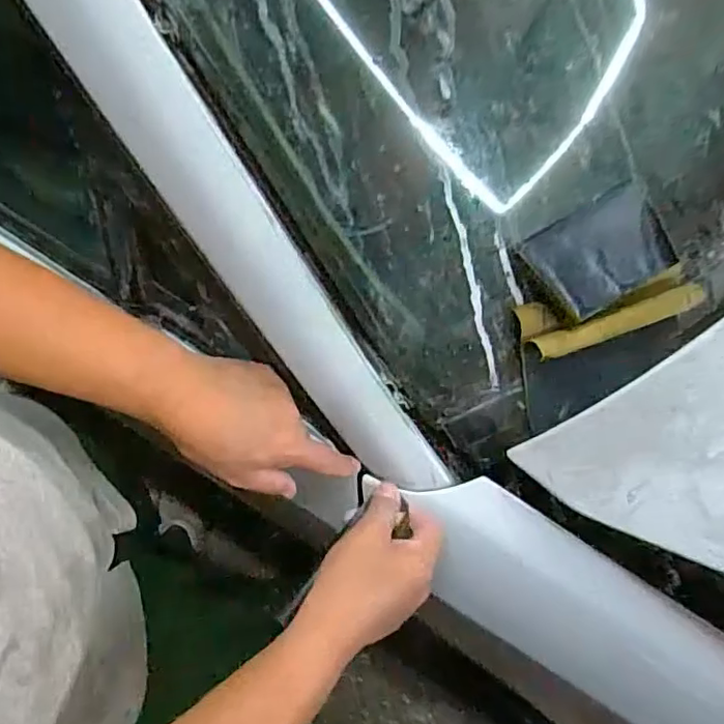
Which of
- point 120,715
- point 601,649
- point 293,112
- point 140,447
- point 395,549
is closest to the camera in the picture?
point 293,112

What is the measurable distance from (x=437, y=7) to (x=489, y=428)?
29.4 cm

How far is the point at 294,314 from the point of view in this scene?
0.412 metres

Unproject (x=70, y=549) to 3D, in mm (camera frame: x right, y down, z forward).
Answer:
(-190, 122, 366)

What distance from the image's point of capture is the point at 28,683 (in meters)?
0.292

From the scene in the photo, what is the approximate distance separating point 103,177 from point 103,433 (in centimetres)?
48.6

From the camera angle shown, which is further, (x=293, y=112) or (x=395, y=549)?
(x=395, y=549)

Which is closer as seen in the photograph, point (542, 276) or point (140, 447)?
point (542, 276)

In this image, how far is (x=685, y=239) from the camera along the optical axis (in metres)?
0.507

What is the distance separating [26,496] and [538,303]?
0.374 metres

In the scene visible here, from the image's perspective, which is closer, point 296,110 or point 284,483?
point 296,110

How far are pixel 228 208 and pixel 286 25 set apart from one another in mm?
108

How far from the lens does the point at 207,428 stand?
15.73 inches

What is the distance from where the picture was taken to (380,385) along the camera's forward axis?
0.440m

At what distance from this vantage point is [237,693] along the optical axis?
1.194 ft

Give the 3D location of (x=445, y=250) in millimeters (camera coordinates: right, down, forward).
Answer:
(58, -78, 436)

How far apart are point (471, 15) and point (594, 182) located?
145 mm

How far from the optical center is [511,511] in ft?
1.595

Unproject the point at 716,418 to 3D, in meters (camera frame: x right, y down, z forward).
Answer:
(0.233, 0.039, 0.416)

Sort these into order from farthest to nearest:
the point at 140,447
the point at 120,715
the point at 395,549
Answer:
the point at 140,447, the point at 120,715, the point at 395,549

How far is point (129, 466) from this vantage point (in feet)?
2.690

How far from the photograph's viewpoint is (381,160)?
402 millimetres

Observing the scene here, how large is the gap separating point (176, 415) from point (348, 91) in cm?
23.2
